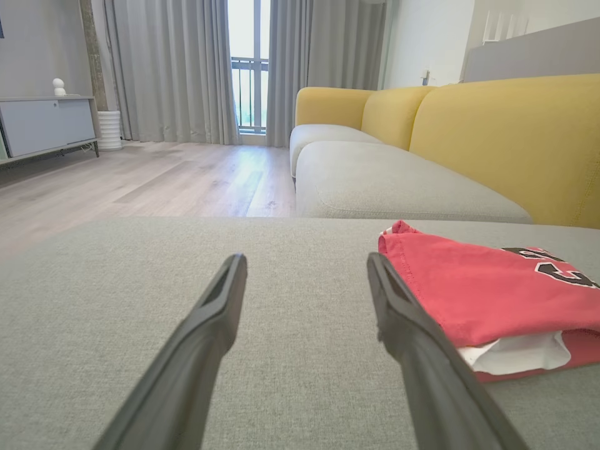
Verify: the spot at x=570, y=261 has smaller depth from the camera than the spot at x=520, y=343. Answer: No.
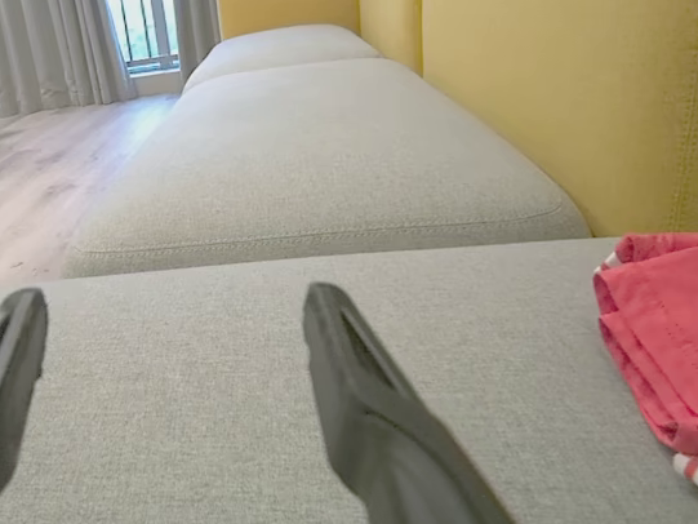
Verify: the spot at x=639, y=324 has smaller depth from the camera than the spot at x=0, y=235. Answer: Yes.
